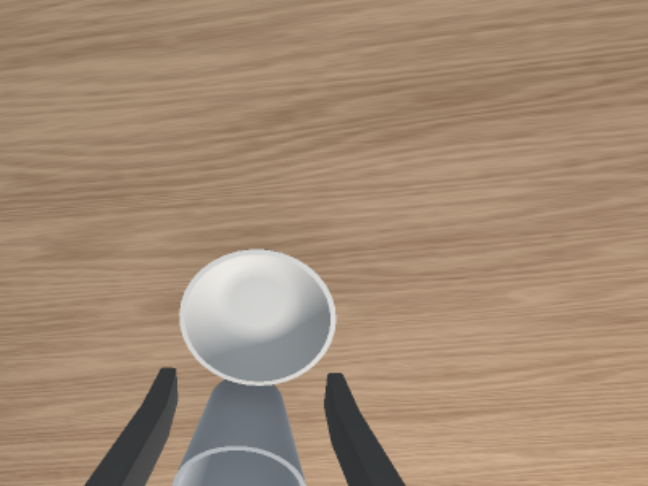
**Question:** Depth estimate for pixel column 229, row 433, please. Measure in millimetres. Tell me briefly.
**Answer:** The depth of pixel column 229, row 433 is 225 mm.

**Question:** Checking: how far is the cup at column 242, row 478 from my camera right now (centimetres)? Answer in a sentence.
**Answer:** The cup at column 242, row 478 has a depth from the camera of 27.1 cm.

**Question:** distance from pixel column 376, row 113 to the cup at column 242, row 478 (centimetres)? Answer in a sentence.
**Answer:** Measured point to point, pixel column 376, row 113 and the cup at column 242, row 478 are 23.5 cm apart.

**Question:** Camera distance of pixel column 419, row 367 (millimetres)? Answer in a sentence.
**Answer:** The z-distance from the camera to pixel column 419, row 367 is 301 mm.

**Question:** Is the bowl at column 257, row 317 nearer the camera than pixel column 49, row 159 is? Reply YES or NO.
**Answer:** NO

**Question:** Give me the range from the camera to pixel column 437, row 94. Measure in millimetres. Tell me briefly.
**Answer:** Pixel column 437, row 94 sits 243 mm from the camera.

